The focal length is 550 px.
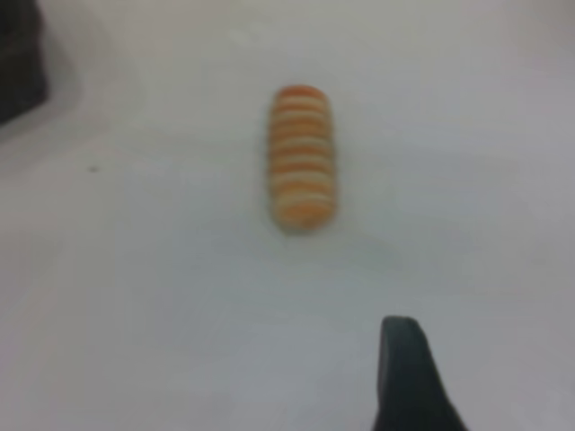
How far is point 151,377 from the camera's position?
437 mm

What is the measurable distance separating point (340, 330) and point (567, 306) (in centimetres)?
19.0

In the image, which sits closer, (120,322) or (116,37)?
(120,322)

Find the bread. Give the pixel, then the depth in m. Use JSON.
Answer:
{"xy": [302, 154], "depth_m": 0.483}

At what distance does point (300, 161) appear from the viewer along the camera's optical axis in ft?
1.58

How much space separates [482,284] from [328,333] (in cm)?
14.0

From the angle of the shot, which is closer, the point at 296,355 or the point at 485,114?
the point at 296,355

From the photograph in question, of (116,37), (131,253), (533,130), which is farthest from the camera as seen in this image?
(116,37)

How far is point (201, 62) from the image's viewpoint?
0.59 m

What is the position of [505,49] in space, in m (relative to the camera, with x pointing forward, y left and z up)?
(0.596, -0.240, 0.184)

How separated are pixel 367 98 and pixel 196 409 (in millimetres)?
344

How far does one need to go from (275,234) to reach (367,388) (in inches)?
6.05

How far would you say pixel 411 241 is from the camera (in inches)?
19.29

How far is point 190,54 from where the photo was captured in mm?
599

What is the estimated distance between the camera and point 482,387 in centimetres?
43.0

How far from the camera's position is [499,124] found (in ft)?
1.80

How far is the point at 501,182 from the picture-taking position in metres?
0.52

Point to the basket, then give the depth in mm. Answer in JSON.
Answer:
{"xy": [19, 64], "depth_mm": 511}

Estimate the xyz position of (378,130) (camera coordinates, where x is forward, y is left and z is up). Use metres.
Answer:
(0.548, -0.096, 0.090)
